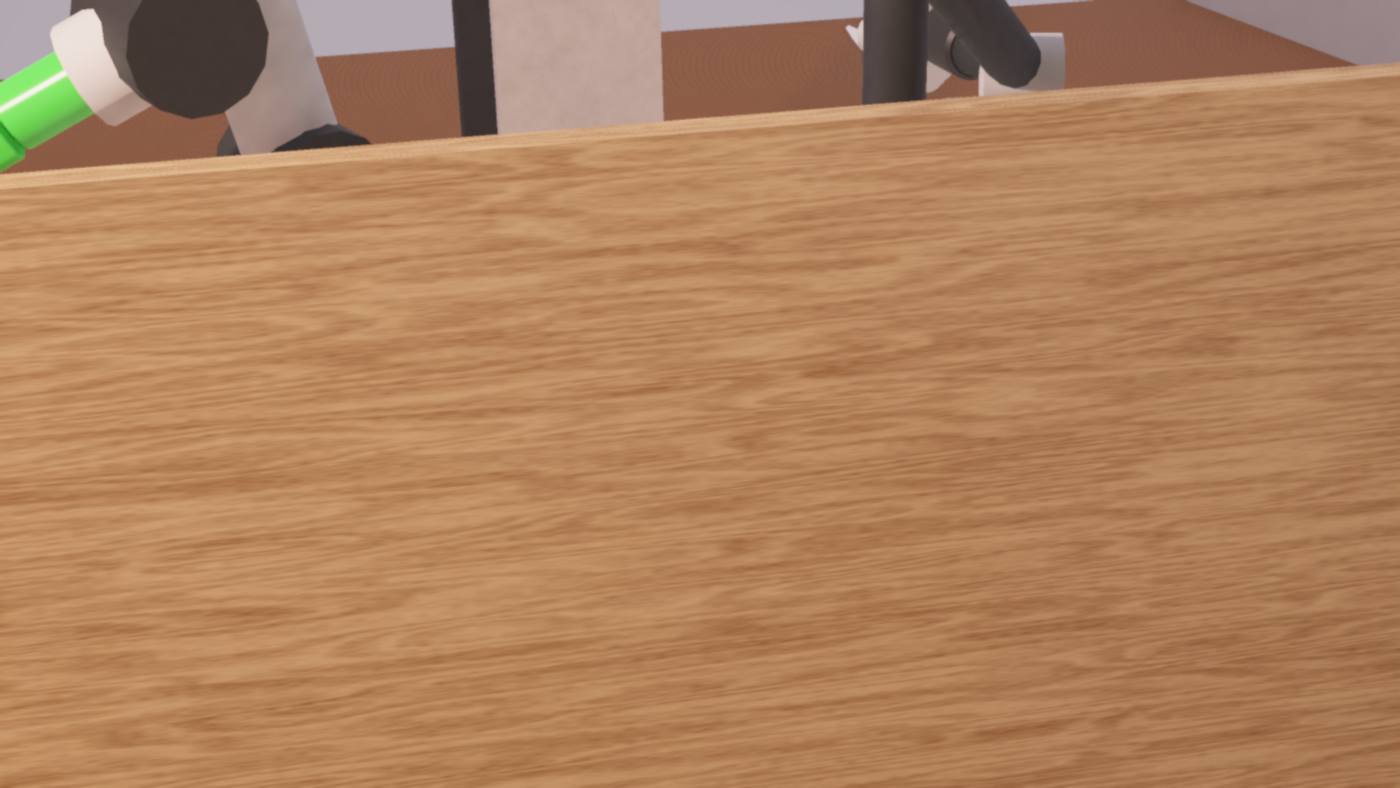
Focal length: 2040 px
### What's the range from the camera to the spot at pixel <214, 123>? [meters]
5.33 m

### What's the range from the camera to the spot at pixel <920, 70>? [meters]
1.24 m

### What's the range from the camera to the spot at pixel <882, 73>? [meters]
1.24 m

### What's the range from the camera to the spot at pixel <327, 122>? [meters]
1.63 m

